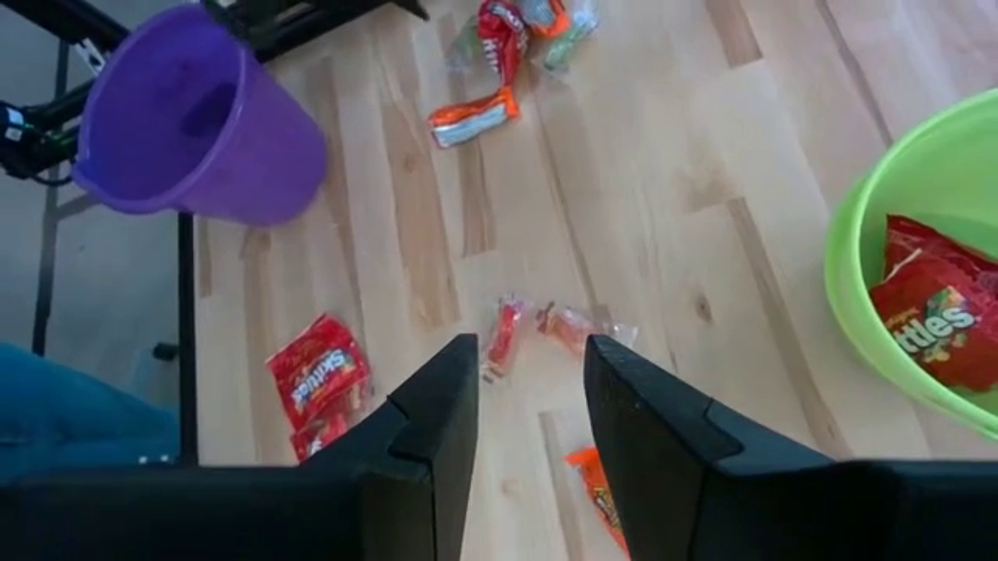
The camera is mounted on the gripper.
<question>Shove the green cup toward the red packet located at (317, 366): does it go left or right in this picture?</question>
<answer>left</answer>
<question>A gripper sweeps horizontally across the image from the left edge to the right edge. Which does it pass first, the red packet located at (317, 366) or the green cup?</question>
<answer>the red packet</answer>
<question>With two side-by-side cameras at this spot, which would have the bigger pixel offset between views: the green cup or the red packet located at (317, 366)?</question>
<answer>the green cup</answer>
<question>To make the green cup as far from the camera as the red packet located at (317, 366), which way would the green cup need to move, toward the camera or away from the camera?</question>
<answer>away from the camera</answer>
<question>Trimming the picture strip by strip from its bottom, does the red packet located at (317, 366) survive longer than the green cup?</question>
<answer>no</answer>
